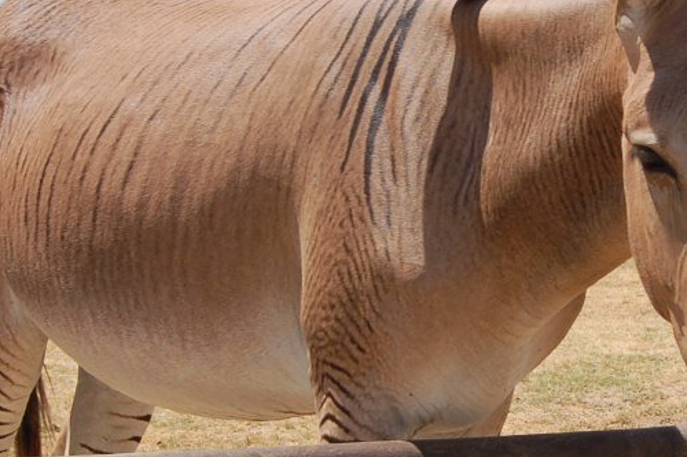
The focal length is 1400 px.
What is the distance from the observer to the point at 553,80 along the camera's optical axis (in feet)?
10.7

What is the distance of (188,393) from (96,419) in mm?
1040

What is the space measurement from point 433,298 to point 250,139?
798mm

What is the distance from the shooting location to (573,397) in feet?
30.6

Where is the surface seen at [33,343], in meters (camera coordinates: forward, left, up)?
(4.93, 1.08, -0.41)

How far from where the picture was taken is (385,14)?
3.78m

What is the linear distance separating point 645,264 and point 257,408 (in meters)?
1.78

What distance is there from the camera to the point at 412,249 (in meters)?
3.35

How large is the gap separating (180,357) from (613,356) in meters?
7.09

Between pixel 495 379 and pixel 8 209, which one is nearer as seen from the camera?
pixel 495 379

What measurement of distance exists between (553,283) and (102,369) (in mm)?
1801

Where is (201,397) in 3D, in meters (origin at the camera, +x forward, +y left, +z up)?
(4.24, 0.43, -0.51)

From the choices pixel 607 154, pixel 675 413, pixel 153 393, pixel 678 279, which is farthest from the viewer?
pixel 675 413

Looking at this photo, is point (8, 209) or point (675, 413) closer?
point (8, 209)

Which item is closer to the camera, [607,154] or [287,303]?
[607,154]

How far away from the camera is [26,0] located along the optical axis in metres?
5.05

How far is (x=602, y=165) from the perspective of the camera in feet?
10.4

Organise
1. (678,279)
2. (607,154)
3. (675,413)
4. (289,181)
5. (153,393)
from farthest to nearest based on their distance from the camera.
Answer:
1. (675,413)
2. (153,393)
3. (289,181)
4. (607,154)
5. (678,279)

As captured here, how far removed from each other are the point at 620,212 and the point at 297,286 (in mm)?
965

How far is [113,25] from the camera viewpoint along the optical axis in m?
4.78

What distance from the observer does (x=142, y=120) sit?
13.9ft

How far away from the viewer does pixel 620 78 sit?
3.02m

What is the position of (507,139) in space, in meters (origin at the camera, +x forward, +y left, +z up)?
(3.32, -0.39, 0.21)
